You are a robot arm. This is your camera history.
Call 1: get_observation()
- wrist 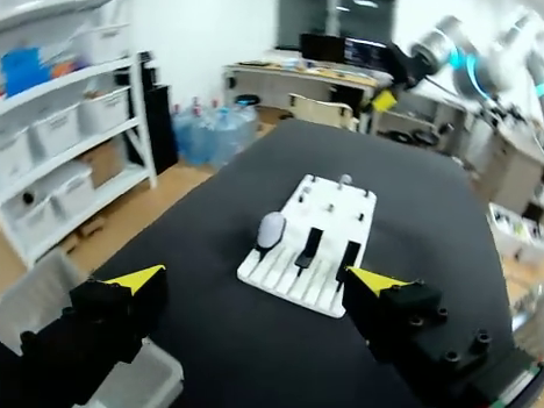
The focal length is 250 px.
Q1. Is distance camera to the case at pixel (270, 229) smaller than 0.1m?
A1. no

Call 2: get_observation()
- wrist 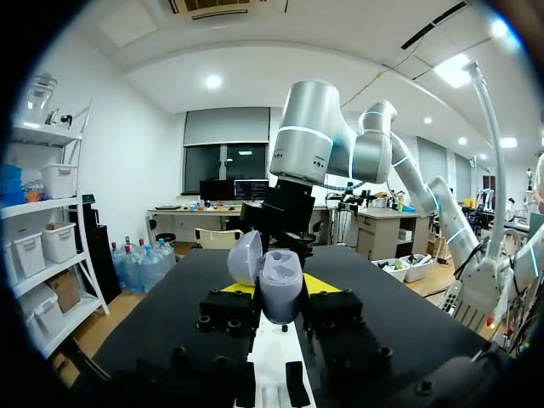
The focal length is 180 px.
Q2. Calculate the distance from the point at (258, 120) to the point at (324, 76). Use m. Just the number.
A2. 1.485

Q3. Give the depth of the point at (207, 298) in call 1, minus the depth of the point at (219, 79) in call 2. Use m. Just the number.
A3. -1.532

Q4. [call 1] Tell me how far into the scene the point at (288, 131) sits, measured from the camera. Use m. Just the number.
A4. 0.770

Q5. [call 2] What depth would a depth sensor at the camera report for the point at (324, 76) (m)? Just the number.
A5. 1.815

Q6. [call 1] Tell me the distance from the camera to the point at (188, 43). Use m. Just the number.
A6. 1.893

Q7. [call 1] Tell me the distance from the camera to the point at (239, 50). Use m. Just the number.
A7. 2.575

